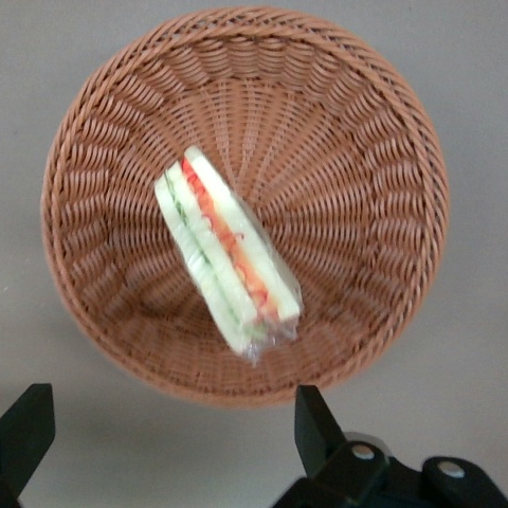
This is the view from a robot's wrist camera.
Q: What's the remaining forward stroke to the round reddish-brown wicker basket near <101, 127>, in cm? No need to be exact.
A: The round reddish-brown wicker basket near <101, 127>: 15 cm.
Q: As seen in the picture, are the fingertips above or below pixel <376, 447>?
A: In the picture, the fingertips are above pixel <376, 447>.
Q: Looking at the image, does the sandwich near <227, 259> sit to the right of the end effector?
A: yes
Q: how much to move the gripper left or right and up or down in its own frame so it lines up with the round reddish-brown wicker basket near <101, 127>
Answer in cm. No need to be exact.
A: It's 6 cm to the left and 12 cm up.
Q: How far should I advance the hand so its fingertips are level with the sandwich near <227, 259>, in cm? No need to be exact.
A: Roughly 10 cm ahead of the tips.
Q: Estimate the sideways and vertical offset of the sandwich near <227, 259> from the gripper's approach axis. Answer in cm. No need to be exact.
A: The sideways and vertical offset from the gripper's axis to the sandwich near <227, 259> is 2 cm to the right and 4 cm up.
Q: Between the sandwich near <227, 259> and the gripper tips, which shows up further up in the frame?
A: In the frame, the sandwich near <227, 259> appears further up.
